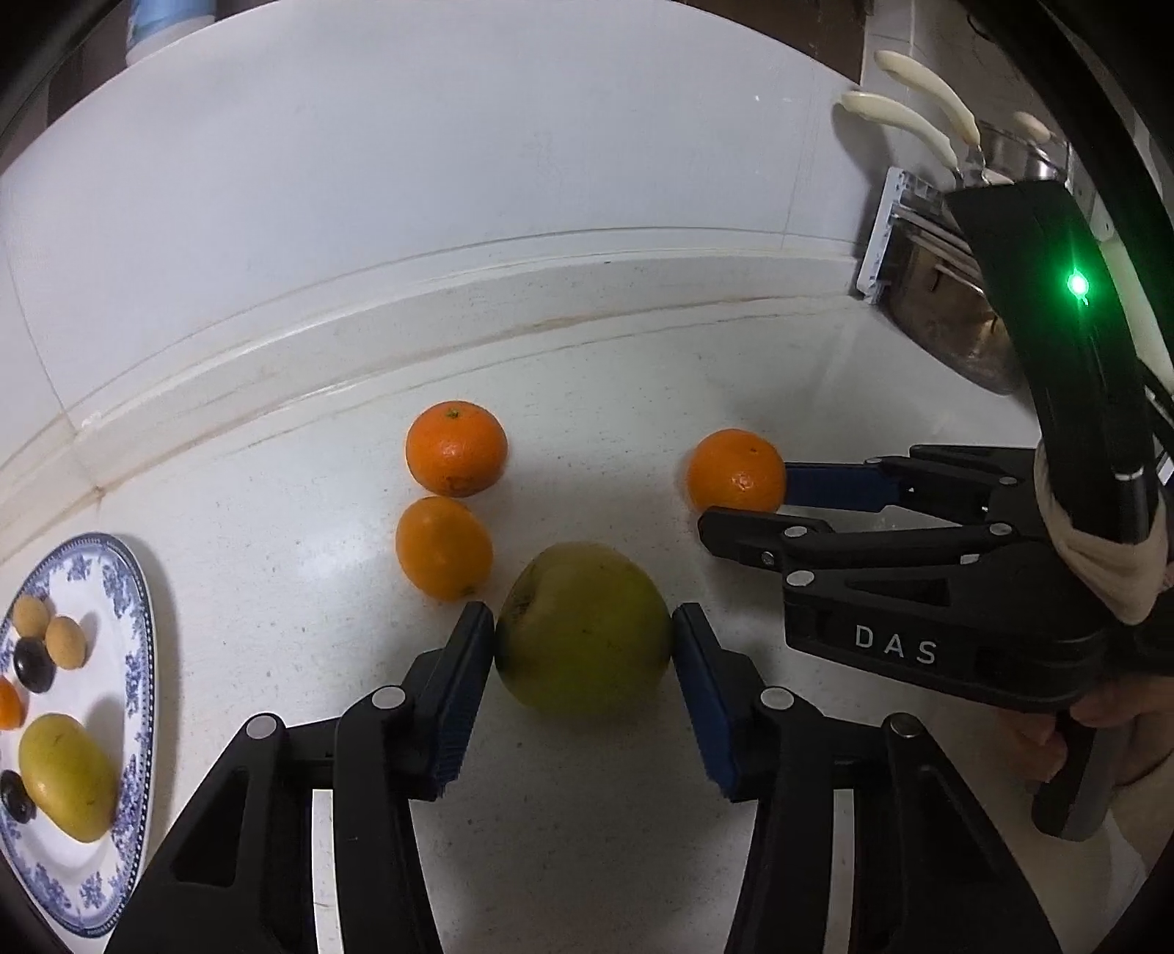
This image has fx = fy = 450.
How wide does the green pear at x=585, y=627 measure?
Options: 0.088 m | 0.044 m | 0.174 m | 0.344 m
0.044 m
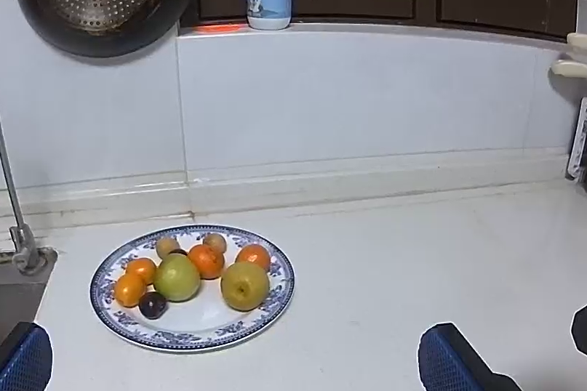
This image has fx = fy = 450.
How wide does the green apple at x=177, y=277 measure?
Options: 0.032 m | 0.065 m | 0.046 m | 0.022 m
0.046 m
